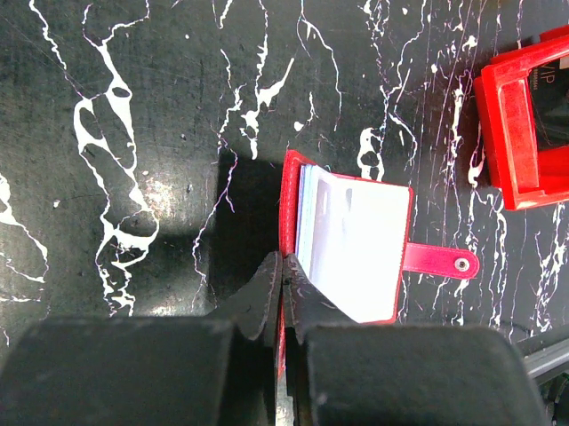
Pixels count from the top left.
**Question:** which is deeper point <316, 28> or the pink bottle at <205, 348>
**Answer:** no pink bottle in view

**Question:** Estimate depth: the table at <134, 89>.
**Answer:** 16.0 centimetres

